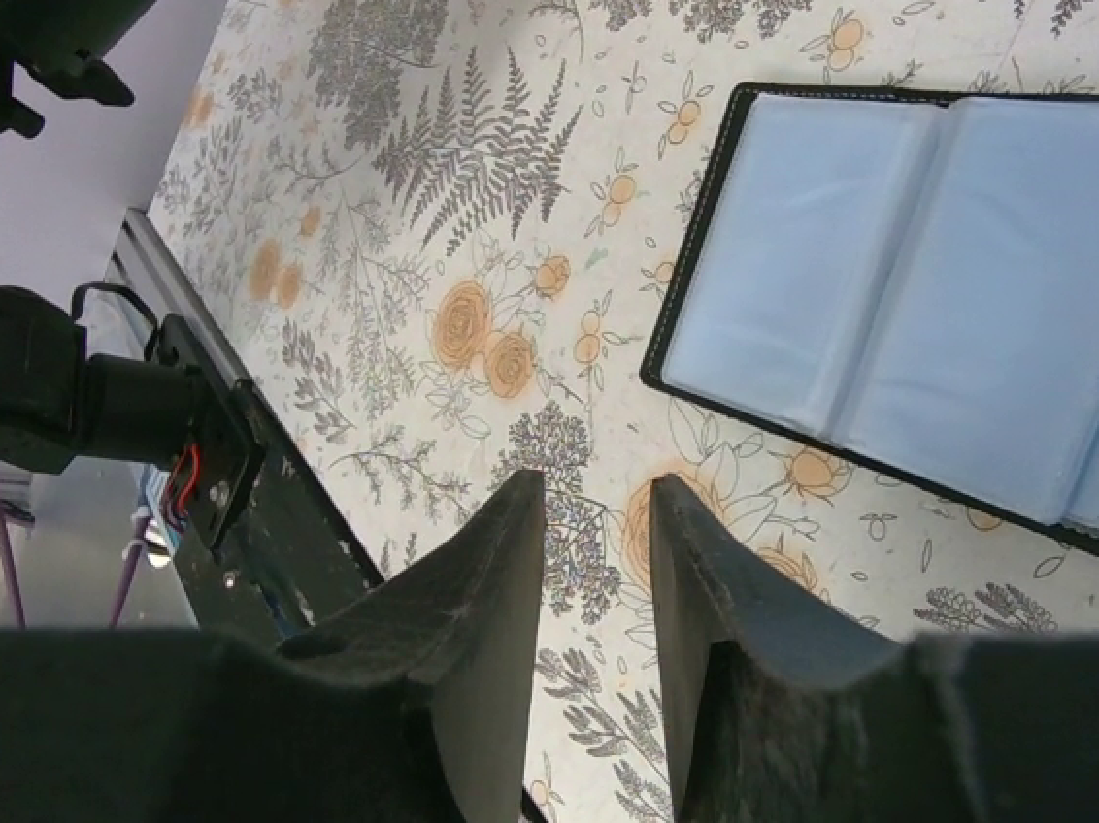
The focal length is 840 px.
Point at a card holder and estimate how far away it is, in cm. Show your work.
Position in the image: (950, 309)
Edge pixels: (952, 497), (1089, 97)
Apparent span = sqrt((1089 - 952)**2 + (497 - 97)**2) = 423 px
Real span ~ 10.0 cm
Distance = focal length * real span / apparent span = 840 * 10.0 / 423 = 19.9 cm
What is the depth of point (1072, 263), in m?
0.191
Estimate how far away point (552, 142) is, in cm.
34.5
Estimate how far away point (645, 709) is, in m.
0.262
